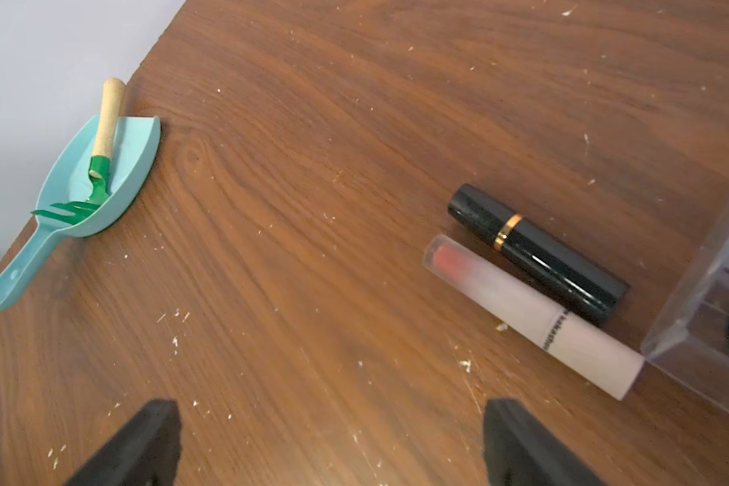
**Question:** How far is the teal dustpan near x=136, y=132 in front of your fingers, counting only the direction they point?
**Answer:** About 0.327 metres.

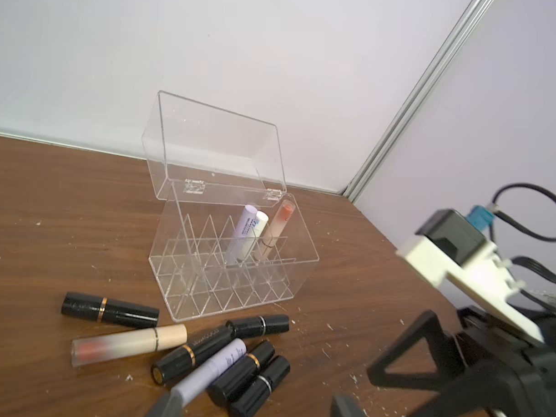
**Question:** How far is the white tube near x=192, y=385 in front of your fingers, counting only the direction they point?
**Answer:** About 0.110 metres.

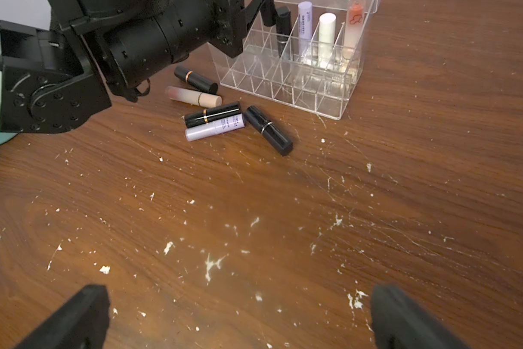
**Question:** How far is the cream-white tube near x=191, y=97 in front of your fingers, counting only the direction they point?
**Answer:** About 0.351 metres.

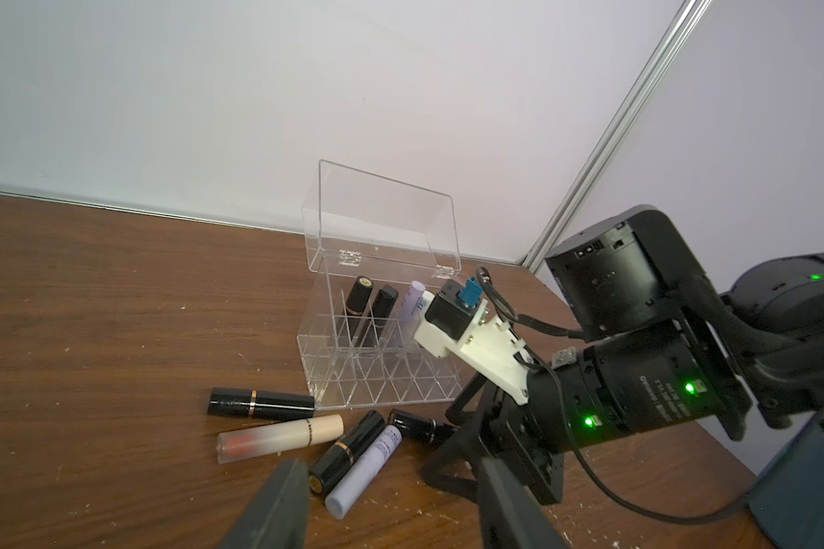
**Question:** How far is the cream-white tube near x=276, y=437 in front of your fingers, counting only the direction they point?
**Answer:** About 0.125 metres.

